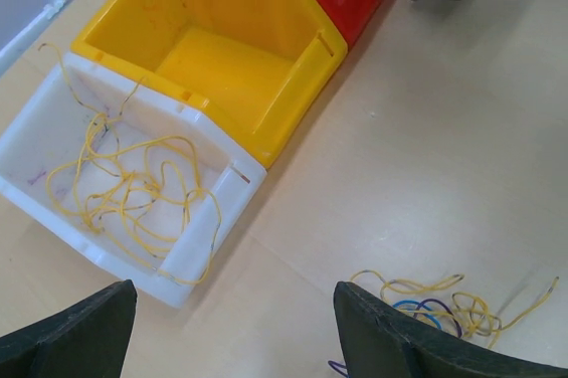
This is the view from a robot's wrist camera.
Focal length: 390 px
**Question:** Would a person carrying the yellow bin at column 249, row 61 over to the white bin at column 43, row 139 have to move it toward the right or the left side of the photo?
**Answer:** left

**Question:** To get to the yellow bin at column 249, row 61, does the white bin at column 43, row 139 need to travel up or down in the frame?
**Answer:** up

